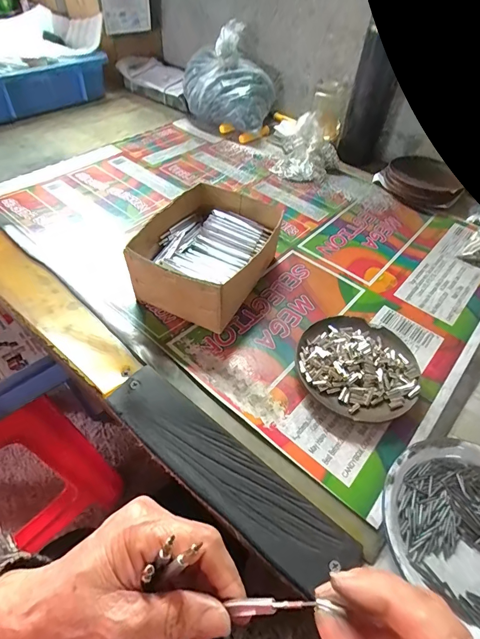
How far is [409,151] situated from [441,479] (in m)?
0.538

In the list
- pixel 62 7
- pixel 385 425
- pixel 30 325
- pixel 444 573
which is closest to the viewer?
pixel 444 573

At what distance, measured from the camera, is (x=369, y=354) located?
0.346 m

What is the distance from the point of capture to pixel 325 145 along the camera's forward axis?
0.599m

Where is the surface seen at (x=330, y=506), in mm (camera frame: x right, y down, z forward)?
(69, 142, 278)

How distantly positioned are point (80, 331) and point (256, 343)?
0.176m

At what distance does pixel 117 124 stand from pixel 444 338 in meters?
0.648

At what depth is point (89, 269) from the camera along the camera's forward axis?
0.570 metres

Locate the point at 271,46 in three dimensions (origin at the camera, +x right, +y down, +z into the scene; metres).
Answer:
(0.058, -0.506, 0.677)

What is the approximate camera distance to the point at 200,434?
0.302 metres

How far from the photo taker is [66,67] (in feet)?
2.155

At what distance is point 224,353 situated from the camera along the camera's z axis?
368mm

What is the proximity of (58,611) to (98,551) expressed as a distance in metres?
0.029

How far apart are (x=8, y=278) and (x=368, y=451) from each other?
0.424 m

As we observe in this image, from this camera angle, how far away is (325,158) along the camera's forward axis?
599 mm

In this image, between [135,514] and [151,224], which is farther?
[151,224]

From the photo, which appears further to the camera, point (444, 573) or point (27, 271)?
point (27, 271)

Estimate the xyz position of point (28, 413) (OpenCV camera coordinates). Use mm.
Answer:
(-295, 132, 510)

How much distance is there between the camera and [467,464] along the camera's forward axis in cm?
30.5

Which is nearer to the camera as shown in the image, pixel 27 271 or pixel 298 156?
pixel 27 271

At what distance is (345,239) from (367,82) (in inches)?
10.02

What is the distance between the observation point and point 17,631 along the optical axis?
180 mm

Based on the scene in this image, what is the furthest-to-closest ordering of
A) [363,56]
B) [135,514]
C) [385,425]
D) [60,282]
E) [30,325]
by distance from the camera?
[363,56] → [60,282] → [30,325] → [385,425] → [135,514]
